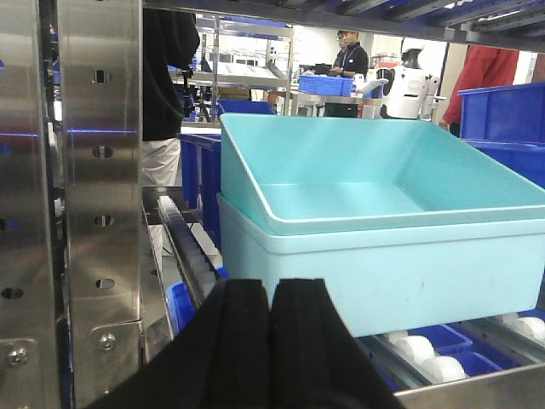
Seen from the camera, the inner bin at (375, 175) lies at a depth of sixty-one centimetres.
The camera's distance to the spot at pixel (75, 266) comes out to thirty-one centimetres.
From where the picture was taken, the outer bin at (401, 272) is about thirty-nine centimetres away.
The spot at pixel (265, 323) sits ten centimetres from the camera.
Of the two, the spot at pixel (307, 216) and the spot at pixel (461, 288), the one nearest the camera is the spot at pixel (461, 288).
